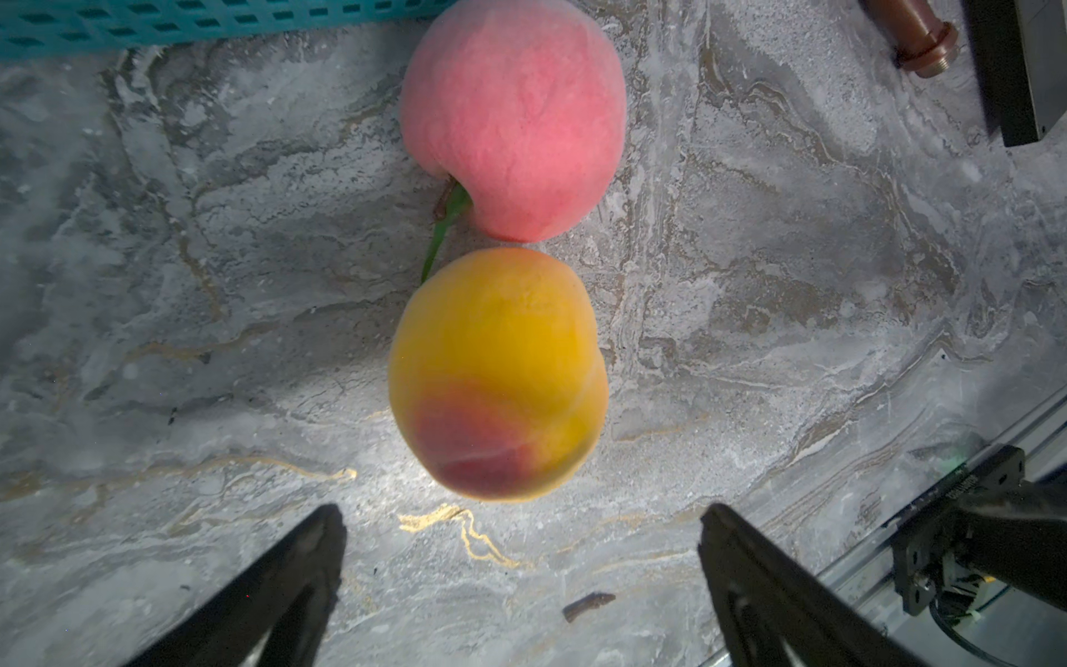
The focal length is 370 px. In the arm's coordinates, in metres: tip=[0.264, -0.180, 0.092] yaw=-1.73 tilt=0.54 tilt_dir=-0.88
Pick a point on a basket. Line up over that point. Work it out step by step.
Basket: at (98, 31)
Going straight down, the gripper lands at: (504, 492)
Gap right in the picture ≈ -0.105 m
Gap up in the picture ≈ 0.127 m
Picture right, in the arm's axes = (cos(yaw), sin(yaw)) = (cos(-1.73), sin(-1.73)) = (-0.159, -0.987)
Picture up, in the arm's axes = (-sin(yaw), cos(yaw)) = (0.987, -0.159)
Move = gap right × picture right + gap up × picture up = -0.105 × (-0.159, -0.987) + 0.127 × (0.987, -0.159) = (0.142, 0.083) m
Goal = tip + move = (0.264, -0.180) + (0.142, 0.083) = (0.406, -0.097) m
Distance to move = √(0.142² + 0.083²) = 0.164 m
Lined up before moving (within 0.02 m)? 0.164 ≥ 0.02, so no
